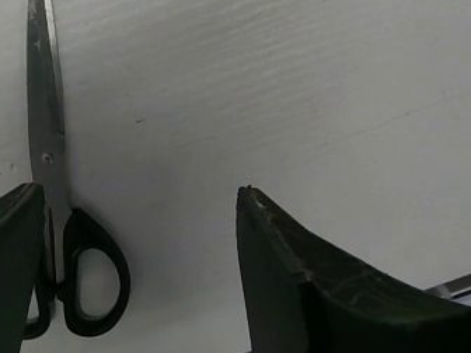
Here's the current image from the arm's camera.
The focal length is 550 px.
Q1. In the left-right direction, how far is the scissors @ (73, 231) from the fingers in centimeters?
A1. Left: 3.0 centimeters

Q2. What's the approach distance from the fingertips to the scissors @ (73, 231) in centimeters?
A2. 3.3 centimeters

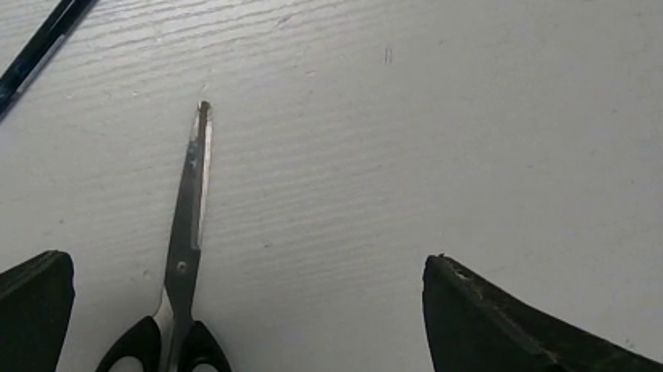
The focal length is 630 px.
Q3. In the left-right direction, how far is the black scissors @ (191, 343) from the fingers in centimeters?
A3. Left: 2.8 centimeters

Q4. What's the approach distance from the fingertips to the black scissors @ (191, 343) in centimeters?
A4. 4.4 centimeters

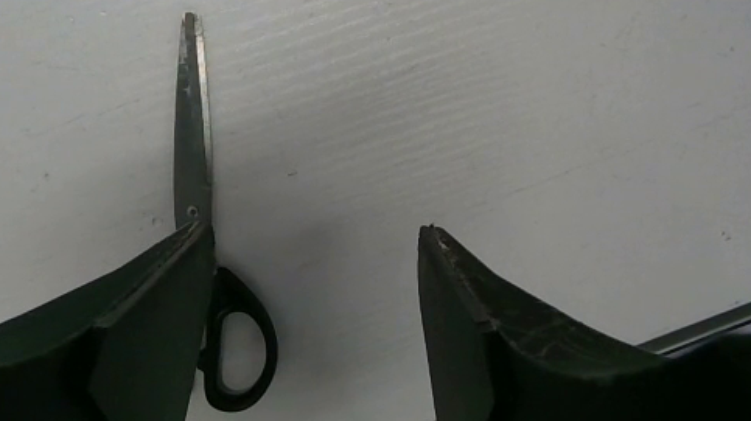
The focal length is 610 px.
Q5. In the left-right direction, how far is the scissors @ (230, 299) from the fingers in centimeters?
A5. Left: 3.6 centimeters

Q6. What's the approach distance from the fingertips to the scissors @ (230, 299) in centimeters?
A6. 3.0 centimeters

